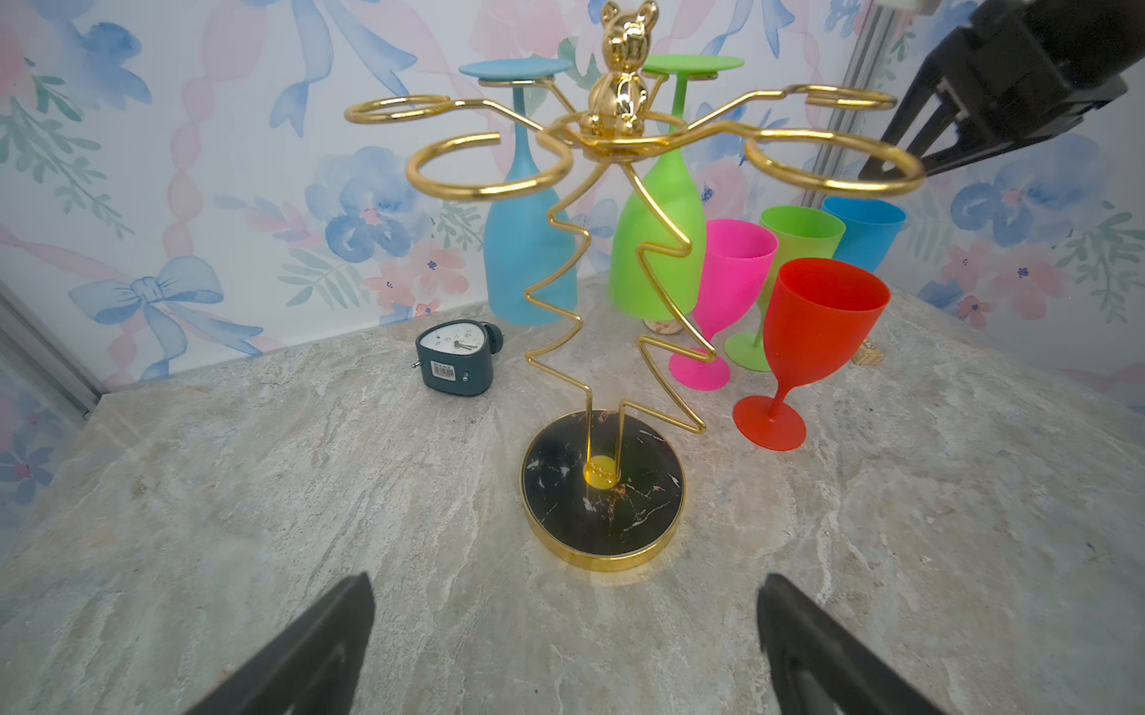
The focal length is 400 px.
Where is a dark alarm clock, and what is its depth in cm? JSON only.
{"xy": [459, 346], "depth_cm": 47.6}
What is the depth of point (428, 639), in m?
0.302
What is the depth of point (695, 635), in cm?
30.1
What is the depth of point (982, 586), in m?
0.323
